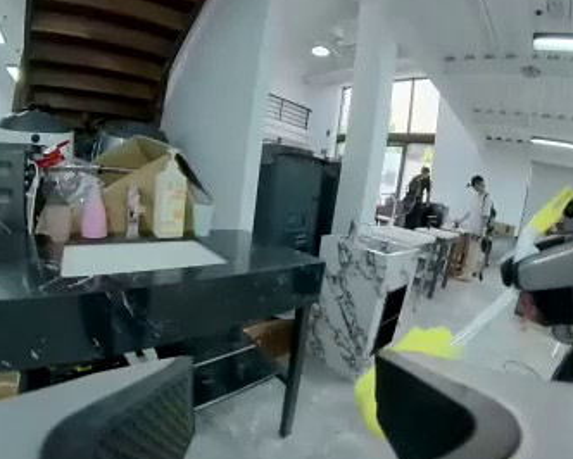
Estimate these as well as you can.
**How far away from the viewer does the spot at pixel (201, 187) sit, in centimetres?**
approximately 100.2 centimetres

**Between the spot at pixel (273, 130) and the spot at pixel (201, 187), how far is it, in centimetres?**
approximately 401.4 centimetres

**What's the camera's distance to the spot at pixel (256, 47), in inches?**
approximately 51.5 inches

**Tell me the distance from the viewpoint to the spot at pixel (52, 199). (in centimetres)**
approximately 81.5 centimetres

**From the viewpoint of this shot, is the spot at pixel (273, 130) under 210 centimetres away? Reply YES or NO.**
NO

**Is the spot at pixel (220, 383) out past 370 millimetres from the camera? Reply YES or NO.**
YES

